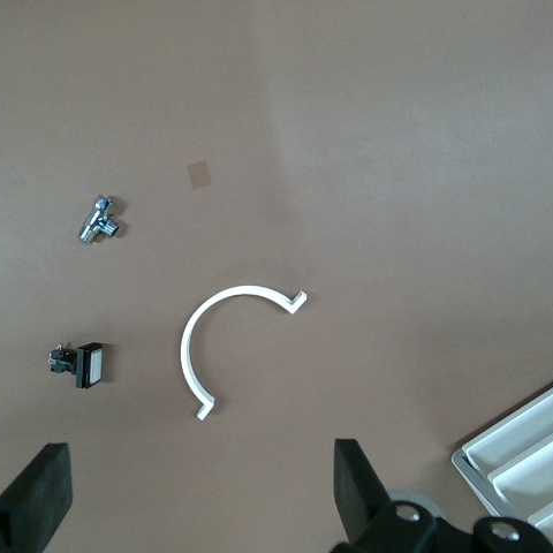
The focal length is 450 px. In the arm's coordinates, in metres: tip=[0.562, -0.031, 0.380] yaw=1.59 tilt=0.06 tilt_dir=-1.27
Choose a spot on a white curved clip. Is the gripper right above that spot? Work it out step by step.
White curved clip: pixel (187, 346)
Going straight down, the gripper lands at: (241, 299)
Offset right in the picture ≈ -0.066 m
Offset up in the picture ≈ -0.054 m
Picture right, in the arm's axes = (cos(yaw), sin(yaw)) = (cos(1.59), sin(1.59)) = (-0.019, 1.000)
Picture up, in the arm's axes = (-sin(yaw), cos(yaw)) = (-1.000, -0.019)
Move = offset right × picture right + offset up × picture up = -0.066 × (-0.019, 1.000) + (-0.054) × (-1.000, -0.019) = (0.055, -0.065) m
New position = tip + move = (0.562, -0.031) + (0.055, -0.065) = (0.617, -0.096) m
Distance to move = √(0.055² + (-0.065)²) = 0.085 m
Lined up (within 0.02 m)? 0.085 ≥ 0.02, so no
